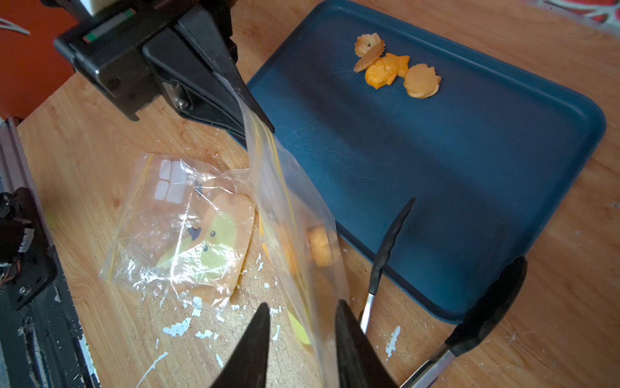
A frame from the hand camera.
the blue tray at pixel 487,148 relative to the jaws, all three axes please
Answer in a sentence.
The end effector reaches the blue tray at pixel 487,148 with its fingertips after moving 20.6 centimetres to the right, 1.7 centimetres up and 17.6 centimetres forward.

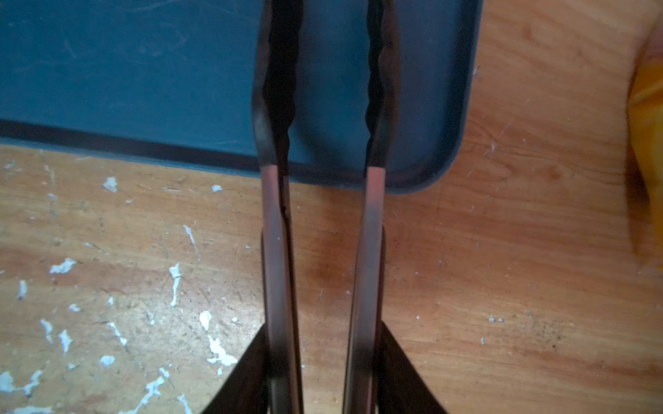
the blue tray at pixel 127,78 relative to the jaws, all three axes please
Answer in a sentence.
The end effector reaches the blue tray at pixel 127,78 with its fingertips after moving 9.5 centimetres to the left, 8.8 centimetres up and 6.1 centimetres forward.

